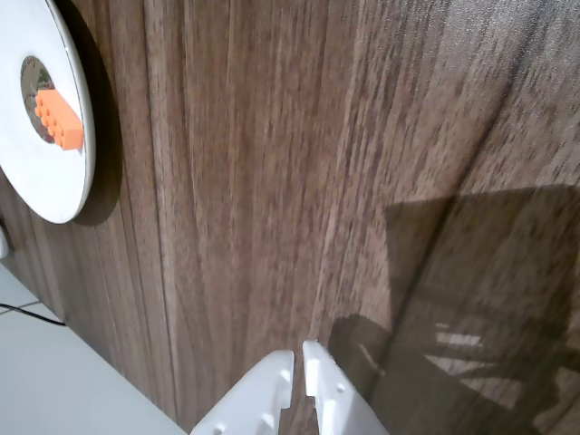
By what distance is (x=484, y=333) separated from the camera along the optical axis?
0.102 meters

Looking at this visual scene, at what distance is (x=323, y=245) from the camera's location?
128 millimetres

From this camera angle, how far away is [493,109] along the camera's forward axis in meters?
0.082

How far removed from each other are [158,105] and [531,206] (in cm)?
15.7

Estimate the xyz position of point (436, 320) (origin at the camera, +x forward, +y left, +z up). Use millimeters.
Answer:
(110, -60, -29)

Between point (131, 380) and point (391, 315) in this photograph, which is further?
point (131, 380)

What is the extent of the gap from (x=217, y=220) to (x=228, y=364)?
0.098 m

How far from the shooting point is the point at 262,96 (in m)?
0.122

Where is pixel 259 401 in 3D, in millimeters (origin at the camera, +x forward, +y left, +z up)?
(75, 1, -39)

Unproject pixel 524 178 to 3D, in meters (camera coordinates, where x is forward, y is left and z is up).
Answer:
(0.083, -0.069, 0.015)

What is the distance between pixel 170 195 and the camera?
177 millimetres

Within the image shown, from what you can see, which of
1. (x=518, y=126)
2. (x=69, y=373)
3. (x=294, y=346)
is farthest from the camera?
(x=69, y=373)

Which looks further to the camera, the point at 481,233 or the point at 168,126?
the point at 168,126

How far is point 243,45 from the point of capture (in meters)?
0.119

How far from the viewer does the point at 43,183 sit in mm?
248

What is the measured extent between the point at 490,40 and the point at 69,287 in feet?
1.266

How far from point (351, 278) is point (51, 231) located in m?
0.311

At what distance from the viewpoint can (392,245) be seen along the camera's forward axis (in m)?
0.110

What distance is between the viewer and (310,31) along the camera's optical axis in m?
0.103

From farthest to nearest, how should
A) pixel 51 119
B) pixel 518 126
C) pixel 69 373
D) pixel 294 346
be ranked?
pixel 69 373
pixel 51 119
pixel 294 346
pixel 518 126

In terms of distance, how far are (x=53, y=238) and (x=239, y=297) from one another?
246 millimetres

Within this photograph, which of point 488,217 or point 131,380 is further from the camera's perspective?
point 131,380

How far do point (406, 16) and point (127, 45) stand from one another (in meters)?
0.133
